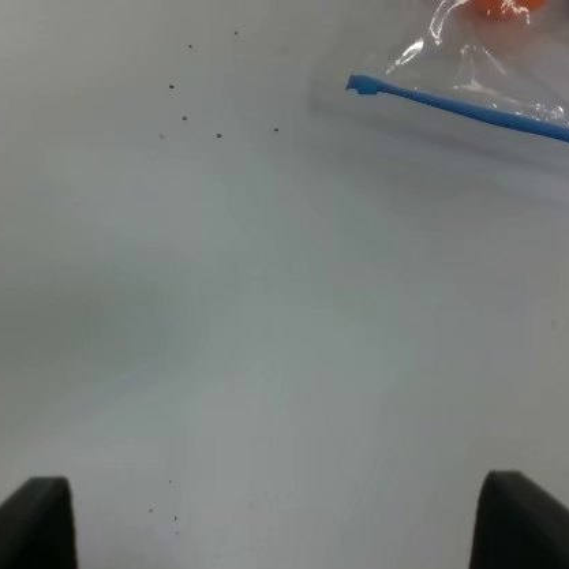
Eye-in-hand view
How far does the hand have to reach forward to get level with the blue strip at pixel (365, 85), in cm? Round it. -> 41 centimeters.
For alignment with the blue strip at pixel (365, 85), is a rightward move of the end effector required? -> Yes.
